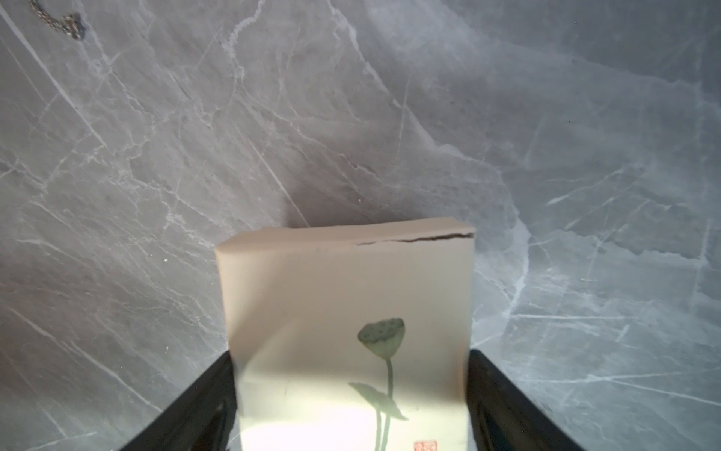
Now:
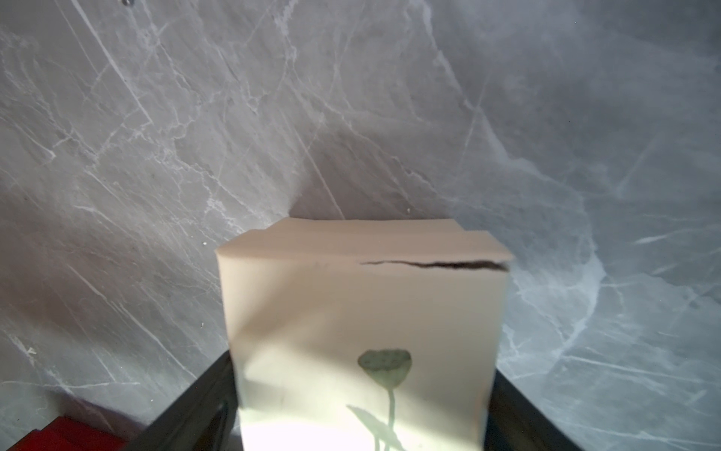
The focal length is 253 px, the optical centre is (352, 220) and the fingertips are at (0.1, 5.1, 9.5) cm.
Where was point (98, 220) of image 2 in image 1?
[46, 251]
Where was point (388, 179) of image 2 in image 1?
[338, 174]
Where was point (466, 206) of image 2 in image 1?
[408, 190]
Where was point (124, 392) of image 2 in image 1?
[78, 448]
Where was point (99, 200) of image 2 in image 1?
[47, 230]
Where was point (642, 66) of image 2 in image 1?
[522, 63]
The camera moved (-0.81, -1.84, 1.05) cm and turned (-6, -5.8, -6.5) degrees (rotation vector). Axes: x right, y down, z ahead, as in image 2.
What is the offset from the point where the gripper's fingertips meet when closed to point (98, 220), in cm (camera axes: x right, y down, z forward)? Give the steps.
Match in image 1: (46, 251)
Lens distortion: small
Corrected for the turn = (46, 251) rotated by (6, 5.8, 6.5) degrees = (102, 193)
Parallax in y = 193 - 220 = -27 px
Pixels from centre = 193 - 220 = -27 px
Depth = (focal length * move down - pixels from centre * move ahead) / parallax = (253 * (-1.84) - (-27) * 1.05) / (-27) = (-465.52 - (-28.35)) / (-27) = -437.17 / (-27) = 16.2 cm
Right of the camera = (x - centre x) * depth / focal length = (98 - 352) * 16.2 / 253 = -16.3 cm
Down from the camera = (y - centre y) * depth / focal length = (220 - 220) * 16.2 / 253 = 0.0 cm
From the fingertips = (right, down, depth) - fingertips = (-16.3, 0.0, 16.2) - (0.1, 5.1, 9.5) = (-16.4, -5.1, 6.7) cm
Between the fingers? no
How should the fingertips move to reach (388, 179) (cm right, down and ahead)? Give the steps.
Match in image 1: (338, 174)
Lens distortion: small
Corrected for the turn = (338, 174) rotated by (6, 5.8, 6.5) degrees = (371, 146)
Parallax in y = 146 - 179 = -33 px
Pixels from centre = 146 - 220 = -74 px
Depth = (focal length * move down - pixels from centre * move ahead) / parallax = (253 * (-1.84) - (-74) * 1.05) / (-33) = (-465.52 - (-77.7)) / (-33) = -387.82 / (-33) = 11.8 cm
Right of the camera = (x - centre x) * depth / focal length = (388 - 352) * 11.8 / 253 = 1.7 cm
Down from the camera = (y - centre y) * depth / focal length = (179 - 220) * 11.8 / 253 = -1.9 cm
From the fingertips = (right, down, depth) - fingertips = (1.7, -1.9, 11.8) - (0.1, 5.1, 9.5) = (1.6, -7.0, 2.3) cm
Between the fingers? no
